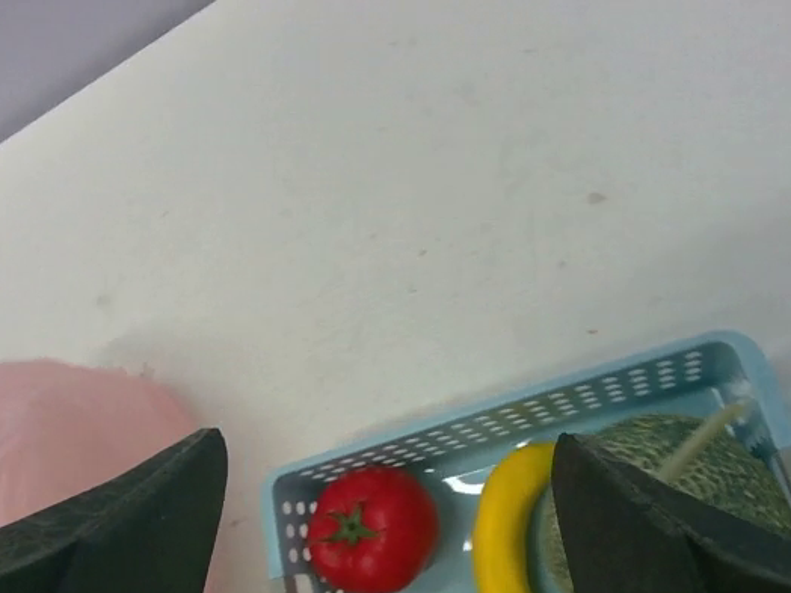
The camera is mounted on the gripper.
### From the camera's angle, does the yellow plastic banana head right if it's pushed at the tomato at pixel 375,521?
No.

### Which vertical edge of the picture, left or right, is furthest from the yellow plastic banana?
Left.

### Because of the pink bag at pixel 50,426, which side of the frame is the risky lane, right or left?
Left.

